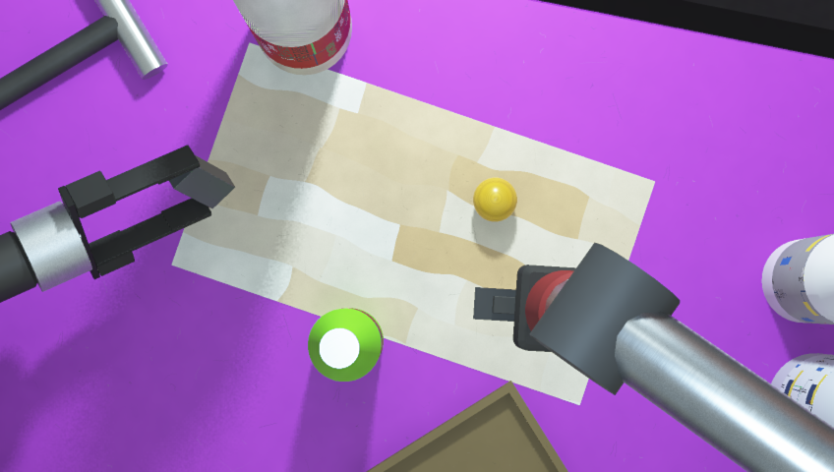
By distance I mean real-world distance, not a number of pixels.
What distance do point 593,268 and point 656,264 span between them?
0.53 meters

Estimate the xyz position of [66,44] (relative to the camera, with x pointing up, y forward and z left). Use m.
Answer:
(0.172, 1.394, 0.315)

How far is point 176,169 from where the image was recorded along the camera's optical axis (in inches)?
50.64

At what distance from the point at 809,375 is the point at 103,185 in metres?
0.61

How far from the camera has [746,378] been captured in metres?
0.86

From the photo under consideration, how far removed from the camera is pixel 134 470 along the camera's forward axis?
1402 millimetres

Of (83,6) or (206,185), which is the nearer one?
(206,185)

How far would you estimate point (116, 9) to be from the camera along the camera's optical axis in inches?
54.87

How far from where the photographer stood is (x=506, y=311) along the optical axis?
1.07 meters

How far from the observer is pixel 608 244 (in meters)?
1.41

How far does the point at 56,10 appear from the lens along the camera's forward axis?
4.659 ft

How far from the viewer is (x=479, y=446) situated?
140.1 centimetres

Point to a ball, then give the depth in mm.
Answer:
[495,200], 1374 mm

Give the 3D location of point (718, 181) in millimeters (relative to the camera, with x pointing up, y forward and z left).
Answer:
(50, 1416, -275)

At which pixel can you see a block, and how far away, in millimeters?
[204,184], 1316 millimeters

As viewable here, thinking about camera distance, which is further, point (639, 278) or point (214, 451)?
point (214, 451)

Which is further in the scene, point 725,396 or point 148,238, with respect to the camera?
point 148,238

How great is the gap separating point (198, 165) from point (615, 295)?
512 millimetres

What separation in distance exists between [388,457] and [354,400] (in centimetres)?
6.0
